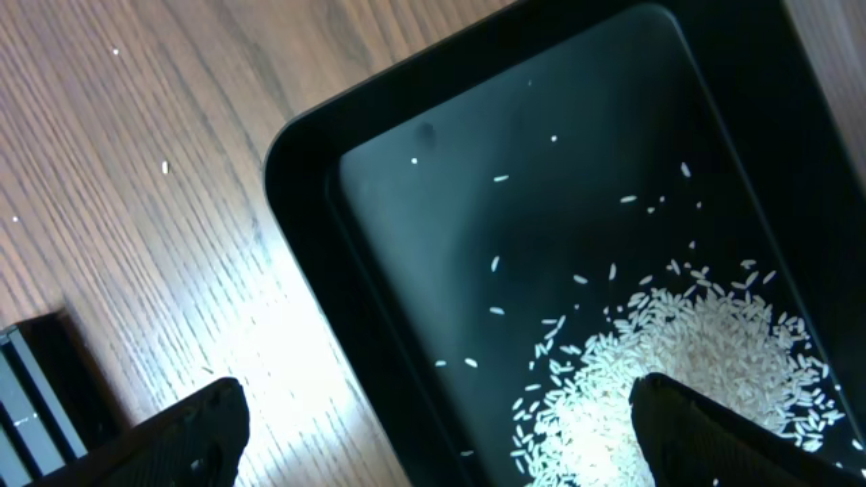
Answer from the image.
Work out how much the end effector should move sideways and vertically to point at the black tray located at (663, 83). (in cm) Leave out the unit. Count right and down as positive.

[9, -5]

Forward gap along the gripper's pointing direction between gripper tips and the black tray? (in cm) Leave out the unit.

12

